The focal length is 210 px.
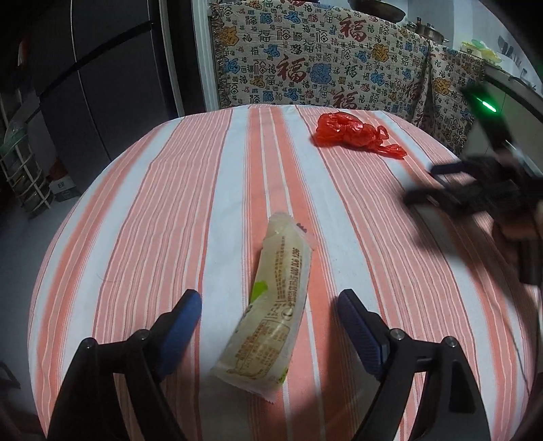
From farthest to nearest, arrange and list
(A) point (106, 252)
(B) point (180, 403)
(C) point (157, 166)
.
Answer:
(C) point (157, 166) > (A) point (106, 252) > (B) point (180, 403)

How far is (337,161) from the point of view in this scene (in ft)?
0.67

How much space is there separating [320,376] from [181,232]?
13.4 cm

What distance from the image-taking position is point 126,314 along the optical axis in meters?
0.11

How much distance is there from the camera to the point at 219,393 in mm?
82

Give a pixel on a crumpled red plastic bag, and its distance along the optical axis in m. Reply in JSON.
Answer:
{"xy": [353, 134], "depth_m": 0.206}

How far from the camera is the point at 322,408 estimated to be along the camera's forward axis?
2.99 inches

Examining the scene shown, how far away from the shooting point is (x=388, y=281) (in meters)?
0.12

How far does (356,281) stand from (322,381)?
0.07m

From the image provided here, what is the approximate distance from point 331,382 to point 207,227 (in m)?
0.13

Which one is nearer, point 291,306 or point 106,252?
point 291,306

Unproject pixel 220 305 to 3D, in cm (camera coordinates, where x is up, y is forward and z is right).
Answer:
(-4.1, 11.4, -2.8)

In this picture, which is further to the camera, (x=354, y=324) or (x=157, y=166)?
(x=157, y=166)

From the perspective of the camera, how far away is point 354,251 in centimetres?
13.4

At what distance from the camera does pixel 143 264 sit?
0.13 m

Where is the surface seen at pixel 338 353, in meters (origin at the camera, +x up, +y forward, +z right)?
(-0.065, 0.095, 0.038)

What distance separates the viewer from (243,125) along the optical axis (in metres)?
0.27

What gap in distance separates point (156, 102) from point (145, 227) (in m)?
0.83

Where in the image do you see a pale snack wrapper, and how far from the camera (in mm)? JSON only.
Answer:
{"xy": [272, 305], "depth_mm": 96}
